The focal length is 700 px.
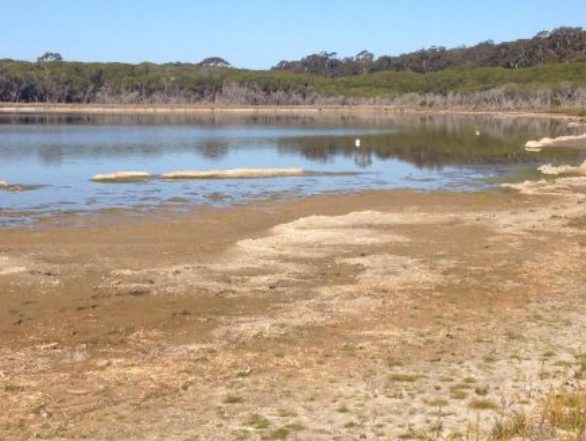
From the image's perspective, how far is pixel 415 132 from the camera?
71.0 m

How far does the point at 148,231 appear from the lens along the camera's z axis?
749 inches

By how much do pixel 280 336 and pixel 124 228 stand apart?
36.5ft

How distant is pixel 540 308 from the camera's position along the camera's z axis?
10829 mm

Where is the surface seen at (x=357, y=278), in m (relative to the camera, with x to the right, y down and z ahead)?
(1.20, 1.07, 13.16)

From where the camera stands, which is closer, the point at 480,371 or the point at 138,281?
the point at 480,371

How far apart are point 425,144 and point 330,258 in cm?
4134

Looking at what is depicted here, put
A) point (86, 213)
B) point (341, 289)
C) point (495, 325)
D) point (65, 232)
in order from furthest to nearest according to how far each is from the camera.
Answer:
point (86, 213), point (65, 232), point (341, 289), point (495, 325)

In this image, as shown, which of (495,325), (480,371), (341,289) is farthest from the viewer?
(341,289)

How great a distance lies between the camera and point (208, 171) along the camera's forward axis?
1313 inches

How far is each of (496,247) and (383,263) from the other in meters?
3.26

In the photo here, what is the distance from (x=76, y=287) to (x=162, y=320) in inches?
106

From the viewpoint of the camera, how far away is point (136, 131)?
68905mm

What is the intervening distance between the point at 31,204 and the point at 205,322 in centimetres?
1606

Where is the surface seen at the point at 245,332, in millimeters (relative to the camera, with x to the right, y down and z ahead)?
(-654, 1529, 9759)

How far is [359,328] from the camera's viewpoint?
9962 mm

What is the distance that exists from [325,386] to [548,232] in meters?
12.0

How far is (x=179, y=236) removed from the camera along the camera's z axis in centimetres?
1826

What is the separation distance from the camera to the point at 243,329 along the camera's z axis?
32.4 ft

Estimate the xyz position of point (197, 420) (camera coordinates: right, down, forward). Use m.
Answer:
(-0.91, 1.88, 6.76)

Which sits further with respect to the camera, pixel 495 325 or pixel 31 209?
pixel 31 209

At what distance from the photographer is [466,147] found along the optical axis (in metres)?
52.0

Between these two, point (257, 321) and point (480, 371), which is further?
point (257, 321)
